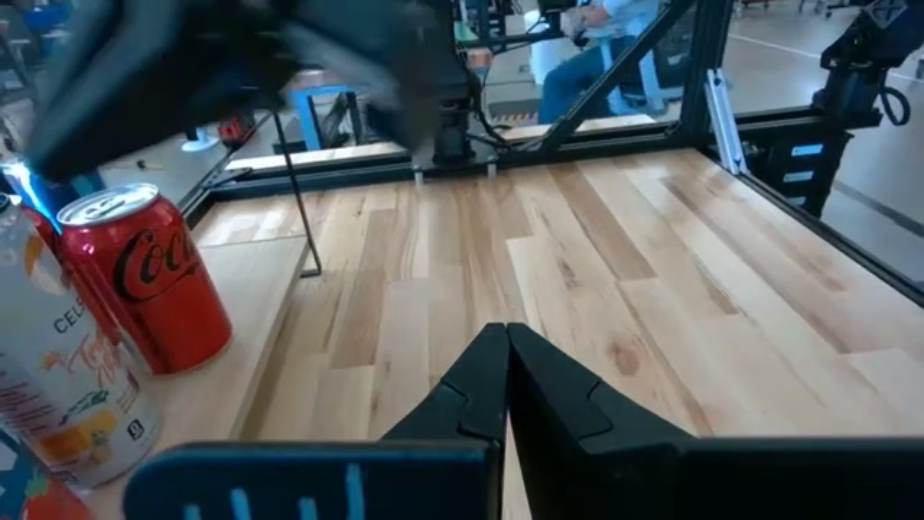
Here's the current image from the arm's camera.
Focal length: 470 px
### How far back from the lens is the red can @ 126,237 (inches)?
Maybe 10.7 in.

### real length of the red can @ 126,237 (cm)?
Looks like 12.7 cm.

